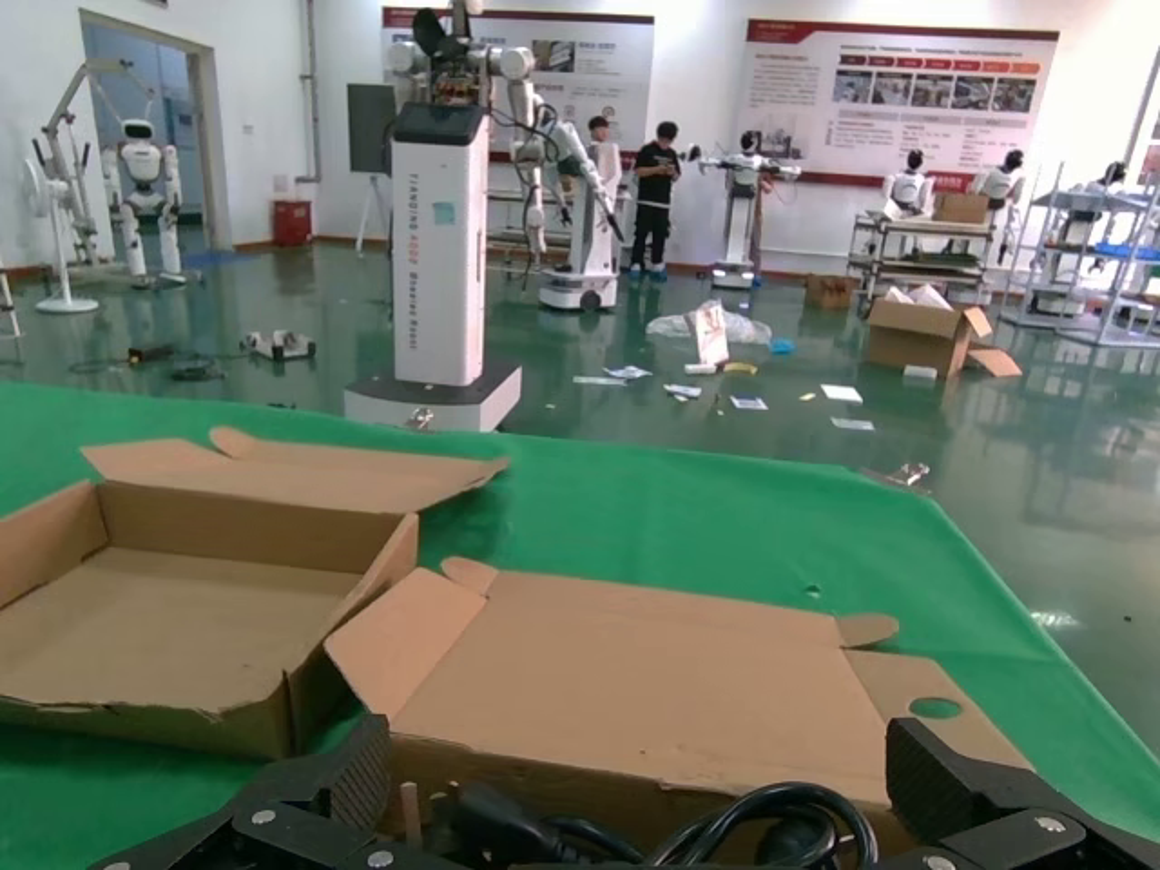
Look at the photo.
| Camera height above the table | 11 inches |
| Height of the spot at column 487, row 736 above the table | 2 inches |
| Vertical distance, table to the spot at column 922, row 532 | 0 inches |
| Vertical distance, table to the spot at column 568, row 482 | 0 inches |
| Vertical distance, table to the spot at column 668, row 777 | 2 inches |
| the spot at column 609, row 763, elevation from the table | 2 inches |
